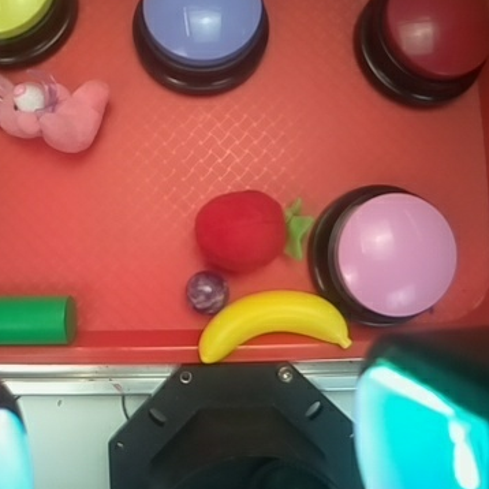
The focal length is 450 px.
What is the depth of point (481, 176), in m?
0.291
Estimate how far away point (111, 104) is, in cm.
28.9
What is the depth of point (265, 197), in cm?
26.2
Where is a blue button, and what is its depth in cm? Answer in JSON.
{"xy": [202, 15], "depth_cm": 26.1}
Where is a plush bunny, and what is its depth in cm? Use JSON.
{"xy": [43, 109], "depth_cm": 26.3}
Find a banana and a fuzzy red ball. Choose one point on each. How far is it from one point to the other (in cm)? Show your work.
Banana: at (273, 318), depth: about 26.4 cm
Fuzzy red ball: at (239, 230), depth: about 25.2 cm
Difference across the image: about 5.6 cm
Depth difference = 26.4 - 25.2 = 1.2 cm
Straight-line distance = sqrt(difference across the image^2 + depth difference^2) = sqrt(5.6^2 + 1.2^2) = 5.7 cm
